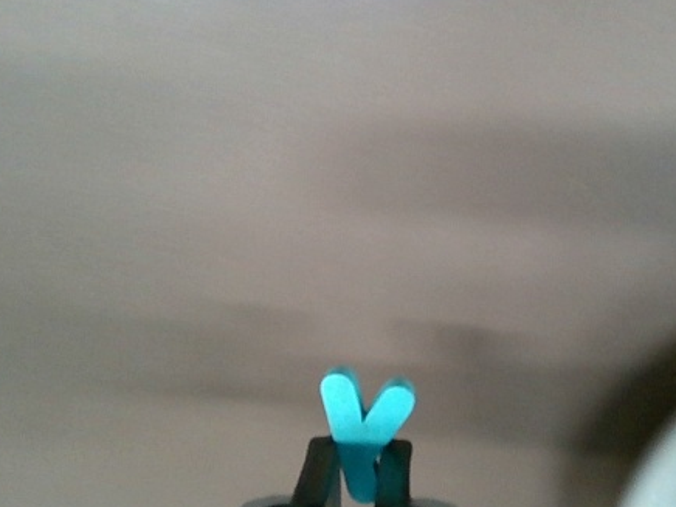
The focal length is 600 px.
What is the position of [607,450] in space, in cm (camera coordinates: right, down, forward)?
(10.2, 7.5, 21.8)

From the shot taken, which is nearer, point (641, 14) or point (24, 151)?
point (641, 14)

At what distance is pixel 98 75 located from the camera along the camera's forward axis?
8.05 inches

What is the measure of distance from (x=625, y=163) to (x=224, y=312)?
5.85 inches

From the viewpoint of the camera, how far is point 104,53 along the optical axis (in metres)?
0.202

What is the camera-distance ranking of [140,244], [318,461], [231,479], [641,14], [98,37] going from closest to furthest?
1. [318,461]
2. [641,14]
3. [98,37]
4. [140,244]
5. [231,479]

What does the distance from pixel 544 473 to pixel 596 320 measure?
0.218ft

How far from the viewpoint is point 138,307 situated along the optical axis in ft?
0.750

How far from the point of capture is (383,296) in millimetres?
213

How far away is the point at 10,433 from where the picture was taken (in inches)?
10.03

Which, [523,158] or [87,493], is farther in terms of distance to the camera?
[87,493]

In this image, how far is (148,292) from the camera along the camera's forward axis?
22.6cm

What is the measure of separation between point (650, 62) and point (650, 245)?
5.9 centimetres

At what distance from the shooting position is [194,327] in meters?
0.228

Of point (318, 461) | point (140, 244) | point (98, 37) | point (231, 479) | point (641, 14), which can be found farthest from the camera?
point (231, 479)

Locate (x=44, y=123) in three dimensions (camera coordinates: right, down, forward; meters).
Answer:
(-0.098, -0.044, 0.212)

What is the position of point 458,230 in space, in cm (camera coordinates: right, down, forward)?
(4.1, -0.8, 20.2)

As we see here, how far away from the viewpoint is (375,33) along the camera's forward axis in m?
0.187

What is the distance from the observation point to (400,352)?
219 millimetres

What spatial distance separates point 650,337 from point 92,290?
0.664 ft

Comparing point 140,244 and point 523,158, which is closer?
point 523,158

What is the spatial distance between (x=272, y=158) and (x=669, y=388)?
0.536ft

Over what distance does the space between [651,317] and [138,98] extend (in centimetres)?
19.0
